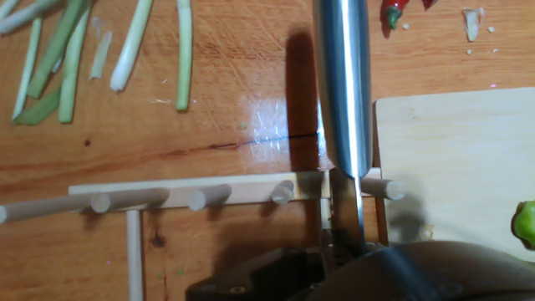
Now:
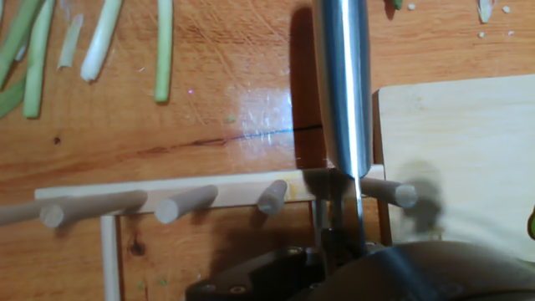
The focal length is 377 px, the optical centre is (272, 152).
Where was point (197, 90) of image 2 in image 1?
[213, 100]
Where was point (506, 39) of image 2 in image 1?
[491, 56]
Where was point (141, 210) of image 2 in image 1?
[163, 205]
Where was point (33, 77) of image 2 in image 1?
[68, 87]
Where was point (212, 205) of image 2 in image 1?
[227, 202]
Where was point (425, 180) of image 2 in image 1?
[417, 182]
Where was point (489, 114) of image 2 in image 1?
[475, 124]
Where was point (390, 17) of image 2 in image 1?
[386, 36]
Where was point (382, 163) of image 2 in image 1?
[379, 166]
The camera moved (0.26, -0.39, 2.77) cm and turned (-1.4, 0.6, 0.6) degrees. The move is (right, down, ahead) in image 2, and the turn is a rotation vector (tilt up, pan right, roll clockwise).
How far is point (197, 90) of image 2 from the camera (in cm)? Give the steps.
Same point in image 1: (213, 100)
Lens distortion: small
With the camera's turn undone = (213, 100) rotated by (1.4, -0.6, -0.6) degrees = (208, 91)
Shift in x = 208 - 197 = 11 px
Pixels from centre = 208 - 272 = -64 px
Depth = (focal length * move right - pixels from centre * move ahead) / shift = (377 * 0.26 - (-64) * 2.77) / 11 = (98.02 - (-177.28)) / 11 = 275.3 / 11 = 25.0 cm
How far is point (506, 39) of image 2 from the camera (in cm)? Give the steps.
Same point in image 1: (491, 56)
Lens distortion: small
With the camera's turn undone = (491, 56) rotated by (1.4, -0.6, -0.6) degrees = (486, 44)
Shift in x = 486 - 506 = -20 px
Pixels from centre = 486 - 272 = 214 px
Depth = (focal length * move right - pixels from centre * move ahead) / shift = (377 * 0.26 - 214 * 2.77) / (-20) = (98.02 - 592.78) / (-20) = -494.76 / (-20) = 24.7 cm
